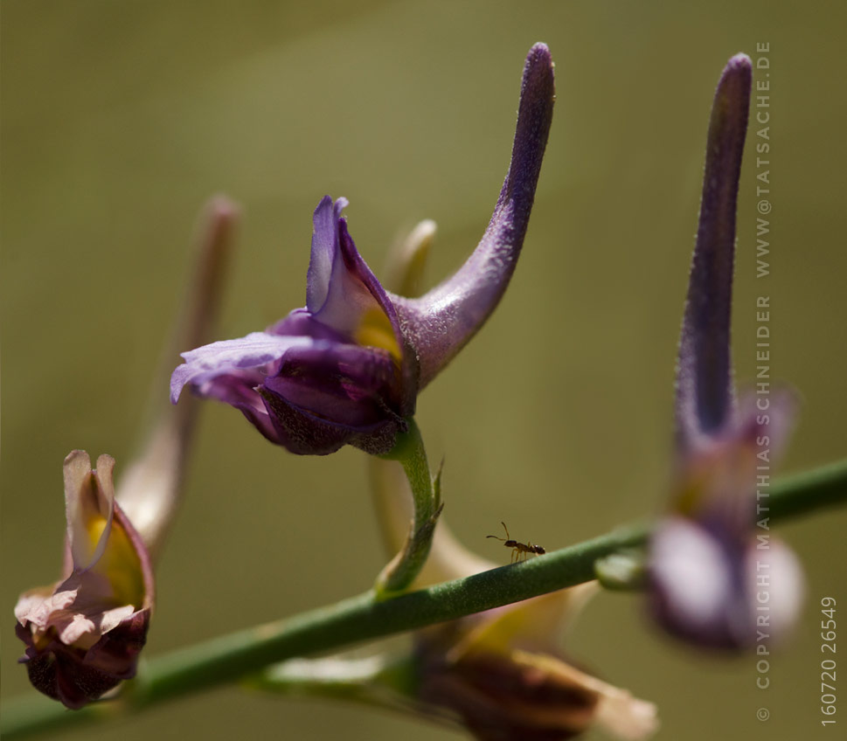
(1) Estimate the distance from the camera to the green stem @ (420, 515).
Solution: 6.5 cm
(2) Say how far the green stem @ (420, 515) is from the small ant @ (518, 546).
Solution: 0.9 cm
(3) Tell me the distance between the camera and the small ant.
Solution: 7.3 cm
